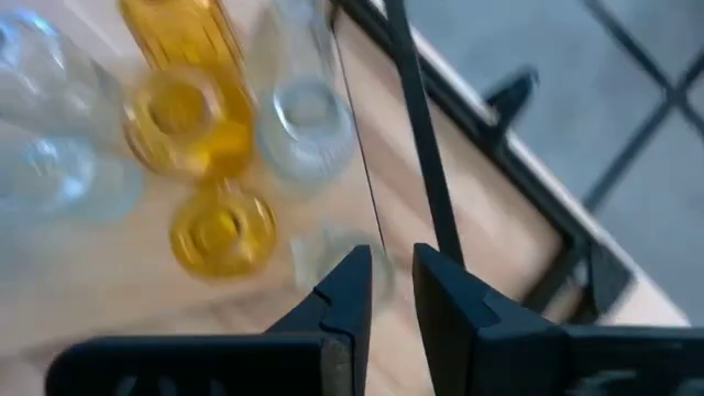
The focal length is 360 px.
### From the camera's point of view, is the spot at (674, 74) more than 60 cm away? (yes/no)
yes

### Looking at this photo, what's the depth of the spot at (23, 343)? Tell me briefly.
The spot at (23, 343) sits about 24.4 cm away.

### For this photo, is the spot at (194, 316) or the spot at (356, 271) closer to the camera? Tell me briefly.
I'd say the spot at (356, 271).

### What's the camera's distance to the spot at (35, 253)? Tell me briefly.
It's roughly 25.0 cm from the lens.

